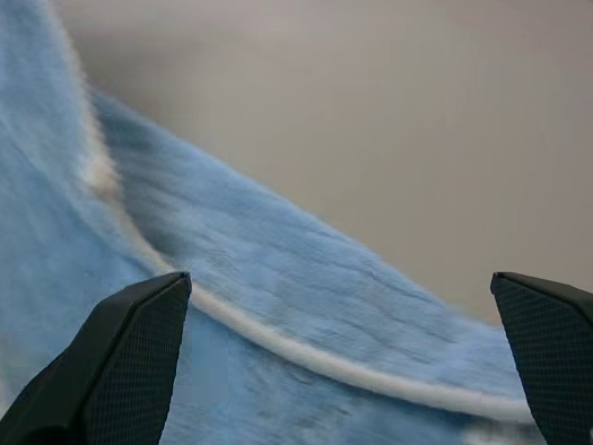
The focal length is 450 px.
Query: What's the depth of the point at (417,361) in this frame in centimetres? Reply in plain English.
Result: The camera depth at the point at (417,361) is 16.5 centimeters.
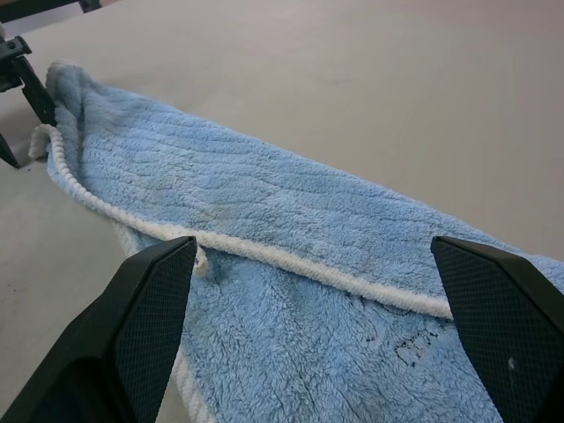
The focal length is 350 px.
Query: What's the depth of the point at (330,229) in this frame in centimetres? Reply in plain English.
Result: The camera depth at the point at (330,229) is 18.7 centimeters.
